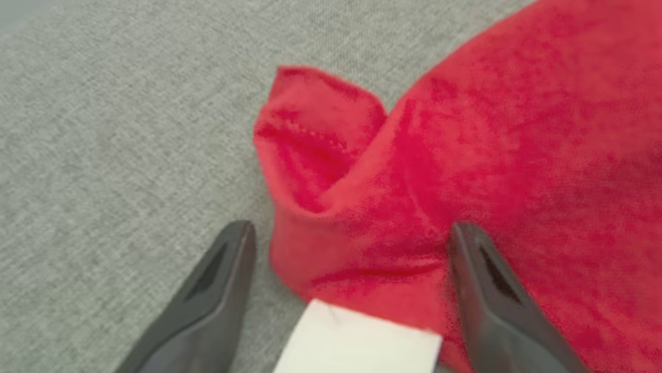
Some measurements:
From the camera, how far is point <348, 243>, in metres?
It's about 0.098 m away.
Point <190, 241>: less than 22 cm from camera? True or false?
True.
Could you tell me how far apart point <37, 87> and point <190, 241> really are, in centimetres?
Roughly 8.7 cm.
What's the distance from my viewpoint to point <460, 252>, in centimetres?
Point <460, 252> sits about 9.3 cm away.
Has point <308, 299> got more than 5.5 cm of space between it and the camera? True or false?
True.
